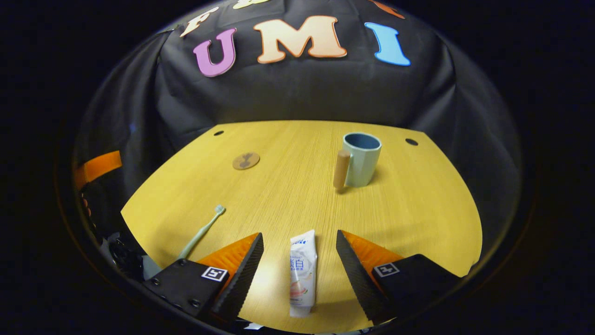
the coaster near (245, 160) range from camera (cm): 40.7
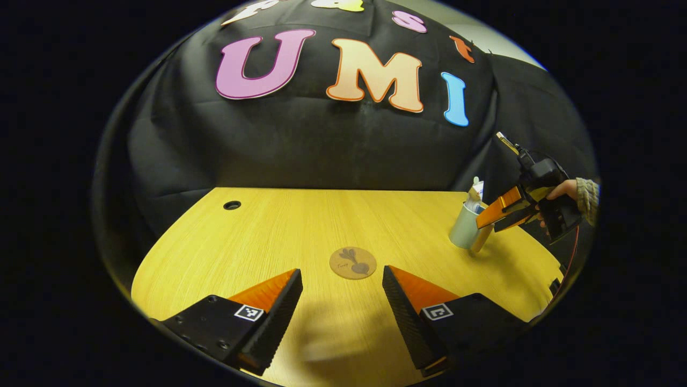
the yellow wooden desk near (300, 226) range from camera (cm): 36.9
